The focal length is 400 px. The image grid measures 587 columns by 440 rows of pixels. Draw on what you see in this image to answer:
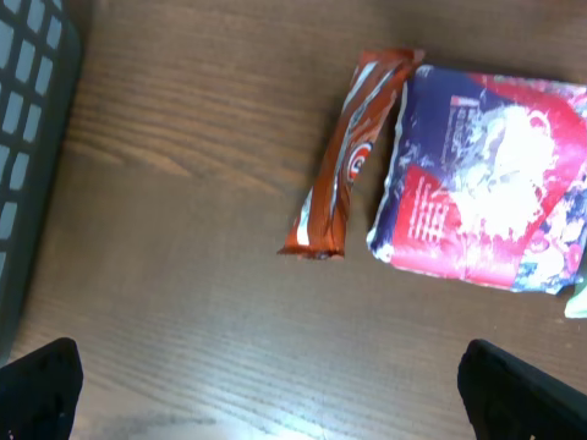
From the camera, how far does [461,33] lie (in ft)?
1.056

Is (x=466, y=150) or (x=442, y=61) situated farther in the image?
(x=442, y=61)

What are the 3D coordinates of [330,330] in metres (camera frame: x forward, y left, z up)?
(0.306, -0.028, -0.085)

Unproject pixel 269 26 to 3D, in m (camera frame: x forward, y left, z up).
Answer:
(0.333, 0.021, 0.163)

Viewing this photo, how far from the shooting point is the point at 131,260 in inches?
12.62

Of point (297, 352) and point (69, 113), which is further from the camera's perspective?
point (69, 113)

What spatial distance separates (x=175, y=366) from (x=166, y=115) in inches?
8.13

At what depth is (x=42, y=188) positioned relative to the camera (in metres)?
0.312

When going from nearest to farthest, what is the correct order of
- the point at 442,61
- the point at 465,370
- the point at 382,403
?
the point at 465,370 → the point at 382,403 → the point at 442,61

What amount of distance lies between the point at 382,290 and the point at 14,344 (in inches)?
12.10

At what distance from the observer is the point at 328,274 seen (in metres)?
0.310

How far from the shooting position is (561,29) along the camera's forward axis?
31.7 centimetres

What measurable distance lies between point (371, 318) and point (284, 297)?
0.068 m

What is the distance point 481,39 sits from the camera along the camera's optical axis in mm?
321

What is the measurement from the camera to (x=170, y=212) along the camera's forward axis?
32.3cm

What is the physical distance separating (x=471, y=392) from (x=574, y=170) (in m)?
0.211

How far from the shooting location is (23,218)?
0.294 m
